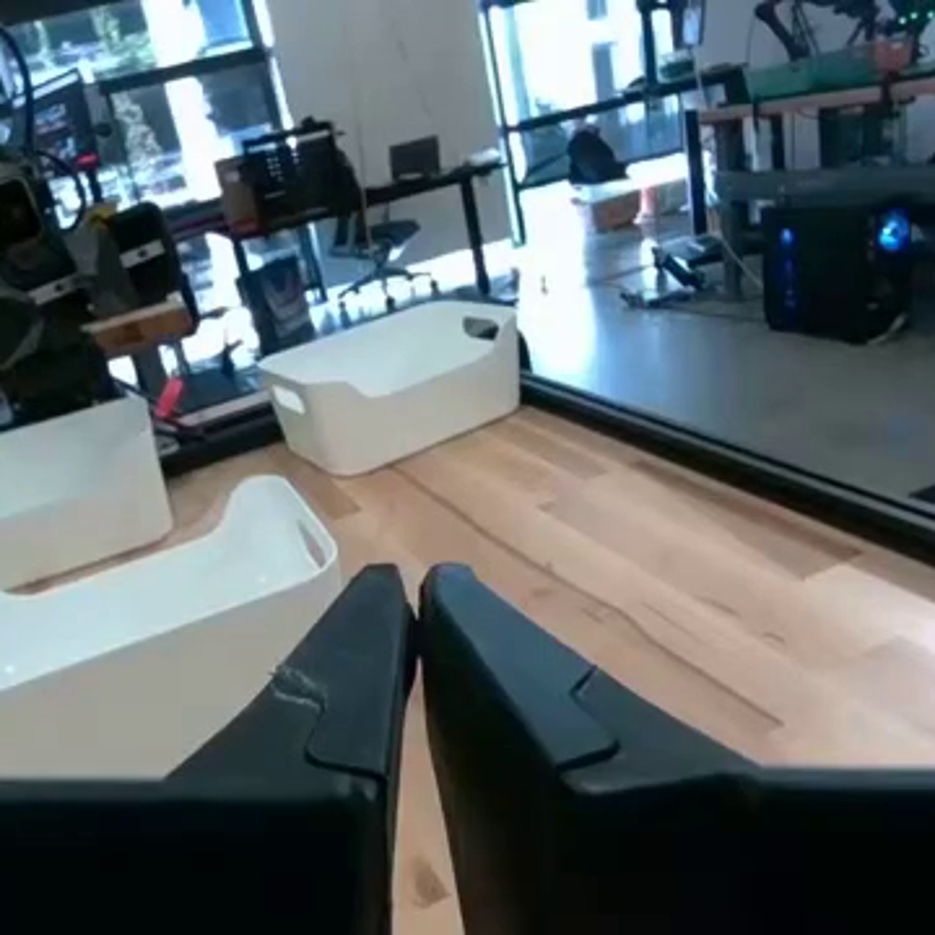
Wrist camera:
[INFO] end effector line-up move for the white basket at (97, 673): 108 mm to the left / 136 mm down
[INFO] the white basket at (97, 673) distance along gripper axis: 185 mm
